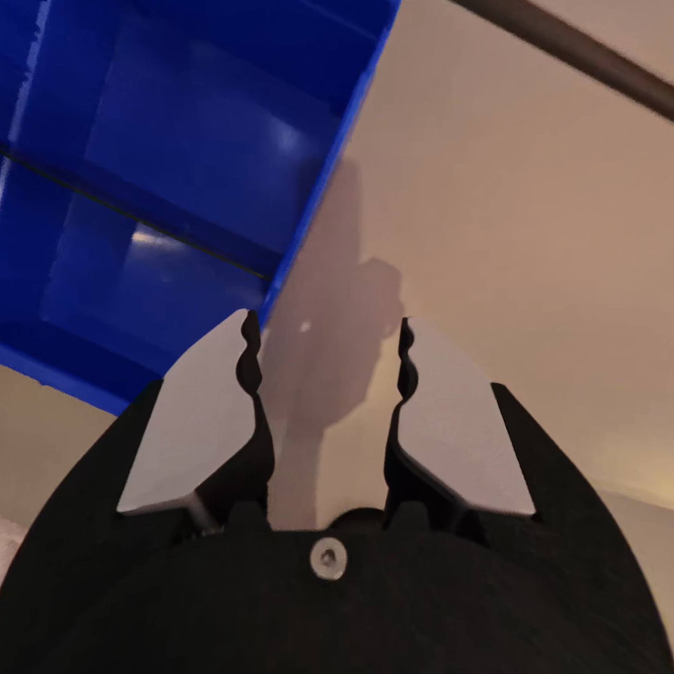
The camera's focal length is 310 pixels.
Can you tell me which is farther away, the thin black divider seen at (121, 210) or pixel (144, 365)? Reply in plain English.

Of the thin black divider seen at (121, 210) and pixel (144, 365), the one sitting further away is pixel (144, 365).

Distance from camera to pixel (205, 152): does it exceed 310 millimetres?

No.

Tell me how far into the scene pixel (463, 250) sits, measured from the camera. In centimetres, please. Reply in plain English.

Pixel (463, 250) has a depth from the camera of 25.7 centimetres.

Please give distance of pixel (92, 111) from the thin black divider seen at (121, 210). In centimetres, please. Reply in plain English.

Measured point to point, pixel (92, 111) and the thin black divider seen at (121, 210) are 8.0 centimetres apart.

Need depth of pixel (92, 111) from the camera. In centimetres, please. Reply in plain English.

The range from the camera to pixel (92, 111) is 23.9 centimetres.

